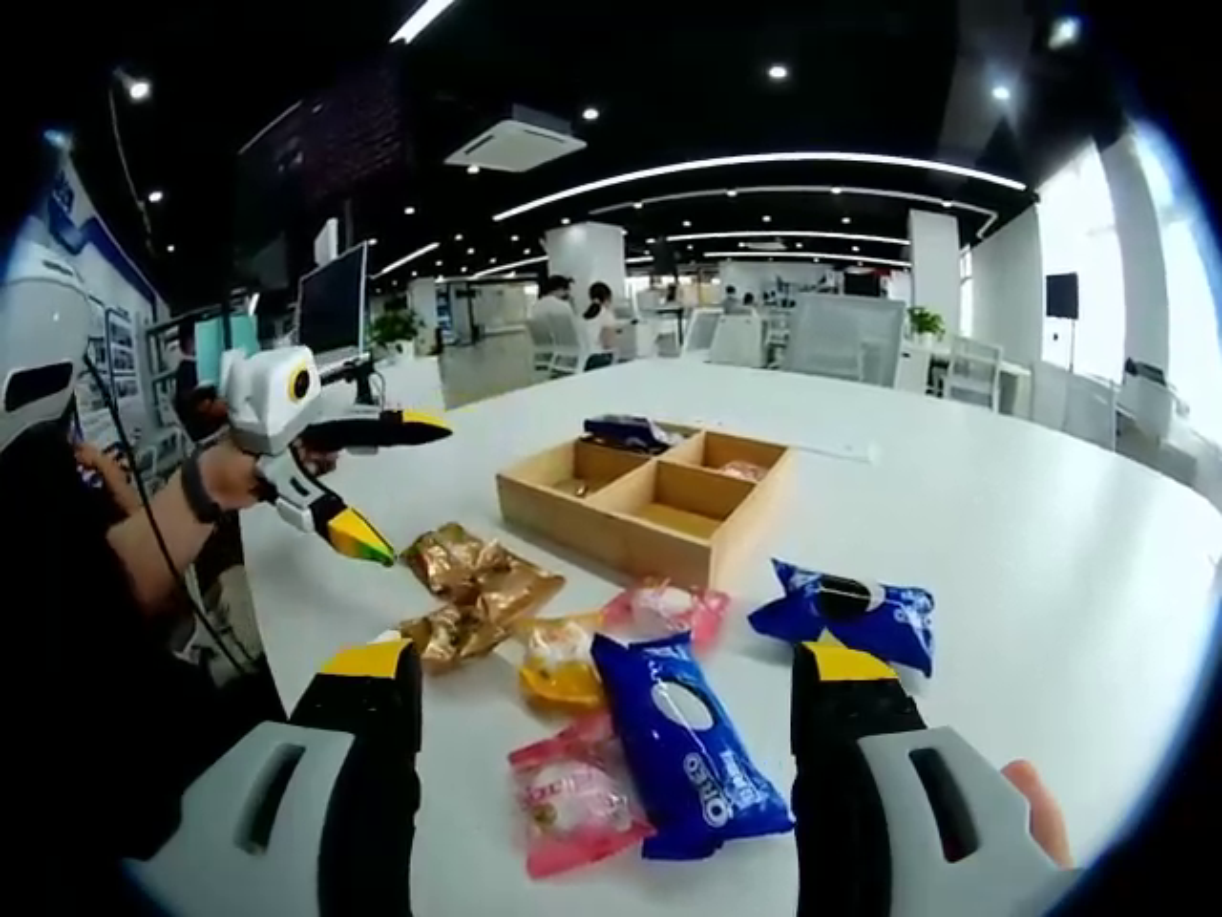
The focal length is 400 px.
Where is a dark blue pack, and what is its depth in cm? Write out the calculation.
Position in the image: (627, 434)
Edge pixels: (583, 424), (669, 439)
Apparent size = √((669 − 583)² + (439 − 424)²) = 87 px
Physical size ≈ 8.8 cm
Depth = focal length × physical size ÷ apparent size = 400 × 8.8 ÷ 87 = 40.5 cm
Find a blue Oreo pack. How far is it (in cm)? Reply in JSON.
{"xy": [688, 738], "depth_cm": 12.2}
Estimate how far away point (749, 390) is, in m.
0.792
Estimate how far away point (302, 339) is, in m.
0.767
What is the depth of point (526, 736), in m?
0.159
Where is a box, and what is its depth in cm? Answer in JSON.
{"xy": [650, 493], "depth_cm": 35.8}
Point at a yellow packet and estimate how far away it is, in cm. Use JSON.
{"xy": [558, 660], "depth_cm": 18.6}
